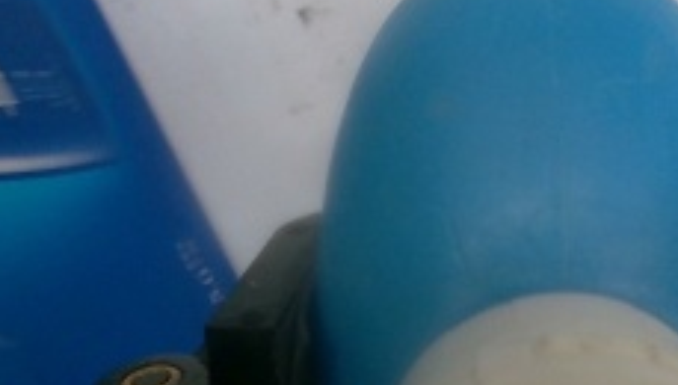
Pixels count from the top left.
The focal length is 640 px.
From the viewpoint of this photo, the spot at (259, 235) is 12.7 inches away.
The camera depth at the spot at (137, 244) is 10.4 inches.
Comparing how far the spot at (16, 291) and the spot at (229, 137) are from the camera, the nearer is the spot at (16, 291).
The spot at (143, 176) appears at a camera distance of 11.3 inches.
